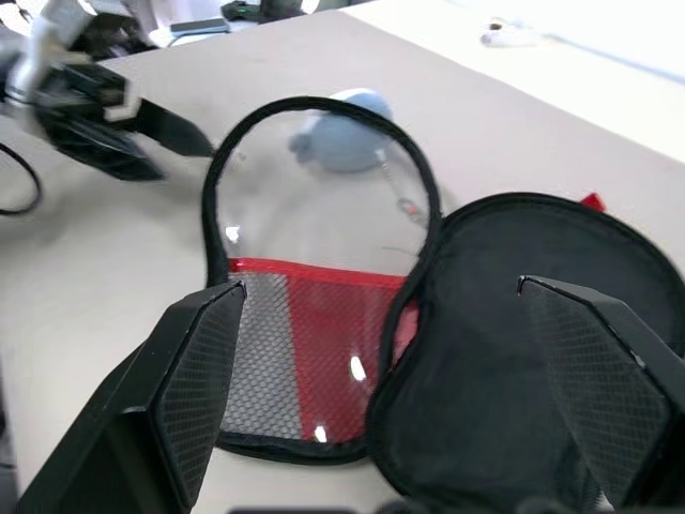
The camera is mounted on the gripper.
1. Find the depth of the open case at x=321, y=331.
26.4 cm
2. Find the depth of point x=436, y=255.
30.3 cm
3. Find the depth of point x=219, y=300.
8.6 cm
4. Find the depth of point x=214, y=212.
33.3 cm
